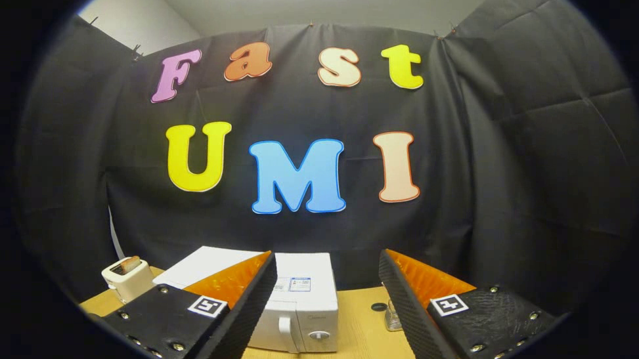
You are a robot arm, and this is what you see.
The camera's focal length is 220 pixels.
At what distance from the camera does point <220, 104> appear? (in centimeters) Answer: 75.0
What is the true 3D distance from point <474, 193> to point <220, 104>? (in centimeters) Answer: 104.5
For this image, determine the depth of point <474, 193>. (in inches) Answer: 24.8
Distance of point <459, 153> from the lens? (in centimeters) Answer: 68.1
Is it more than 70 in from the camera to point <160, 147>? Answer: No.
